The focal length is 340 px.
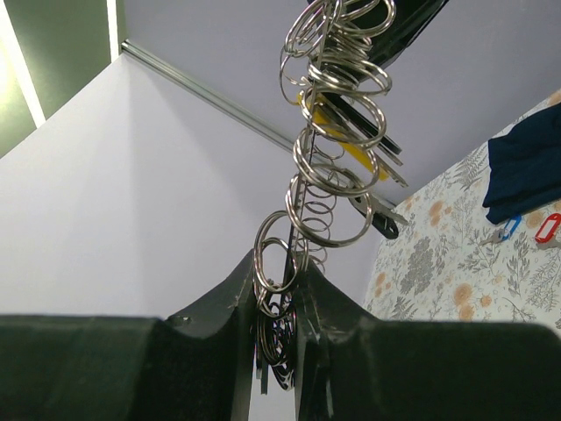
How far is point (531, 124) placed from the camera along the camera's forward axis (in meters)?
0.55

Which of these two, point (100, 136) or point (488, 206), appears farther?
point (100, 136)

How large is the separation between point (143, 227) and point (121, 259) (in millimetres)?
87

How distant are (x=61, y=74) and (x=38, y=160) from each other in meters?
1.61

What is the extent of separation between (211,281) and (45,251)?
1.149 feet

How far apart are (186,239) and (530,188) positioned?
69.1 centimetres

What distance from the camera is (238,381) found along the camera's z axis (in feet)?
0.23

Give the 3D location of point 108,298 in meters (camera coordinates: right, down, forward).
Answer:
(-0.363, 0.174, 0.704)

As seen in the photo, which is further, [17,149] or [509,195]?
[17,149]

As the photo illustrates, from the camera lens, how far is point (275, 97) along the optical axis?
3.090 feet

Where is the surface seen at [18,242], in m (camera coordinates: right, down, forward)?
(-0.539, 0.056, 0.688)

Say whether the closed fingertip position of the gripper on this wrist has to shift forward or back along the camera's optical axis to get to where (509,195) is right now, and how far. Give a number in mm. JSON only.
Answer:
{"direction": "forward", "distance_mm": 401}

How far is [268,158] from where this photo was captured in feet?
3.33

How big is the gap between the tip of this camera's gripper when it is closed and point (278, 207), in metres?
0.80

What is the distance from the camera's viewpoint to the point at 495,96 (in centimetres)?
71.8

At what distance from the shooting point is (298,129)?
998mm

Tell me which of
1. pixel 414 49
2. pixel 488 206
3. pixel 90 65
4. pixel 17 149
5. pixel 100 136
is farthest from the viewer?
pixel 90 65

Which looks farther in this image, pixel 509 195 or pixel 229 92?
pixel 229 92

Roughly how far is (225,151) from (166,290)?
1.383 feet

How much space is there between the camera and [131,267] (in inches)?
29.38

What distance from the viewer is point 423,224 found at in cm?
80.9

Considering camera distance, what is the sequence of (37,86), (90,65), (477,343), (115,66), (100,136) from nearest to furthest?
(477,343), (100,136), (115,66), (90,65), (37,86)

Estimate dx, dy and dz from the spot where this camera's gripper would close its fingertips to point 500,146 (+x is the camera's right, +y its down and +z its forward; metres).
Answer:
(0.396, -0.141, 0.457)

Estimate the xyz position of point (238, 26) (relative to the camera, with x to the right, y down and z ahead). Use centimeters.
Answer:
(-10.6, -45.6, 82.0)

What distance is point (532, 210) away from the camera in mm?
521

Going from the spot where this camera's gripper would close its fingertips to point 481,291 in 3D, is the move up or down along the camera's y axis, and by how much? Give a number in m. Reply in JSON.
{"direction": "down", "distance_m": 0.101}

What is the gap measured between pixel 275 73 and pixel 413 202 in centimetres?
50.2
